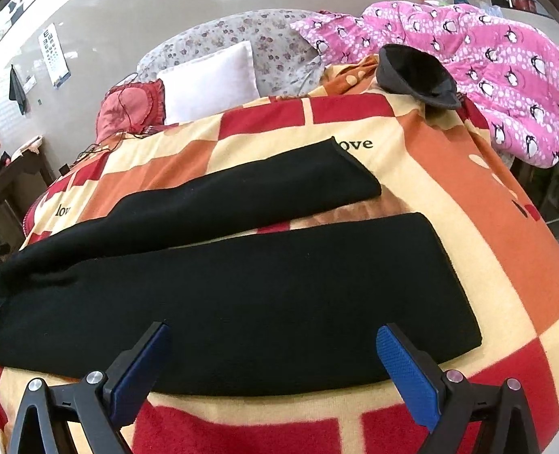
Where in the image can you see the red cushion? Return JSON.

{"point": [127, 108]}

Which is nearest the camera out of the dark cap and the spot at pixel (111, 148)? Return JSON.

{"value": "dark cap"}

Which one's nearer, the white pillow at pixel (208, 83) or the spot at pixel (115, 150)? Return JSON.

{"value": "spot at pixel (115, 150)"}

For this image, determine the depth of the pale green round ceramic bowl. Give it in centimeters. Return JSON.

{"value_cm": null}

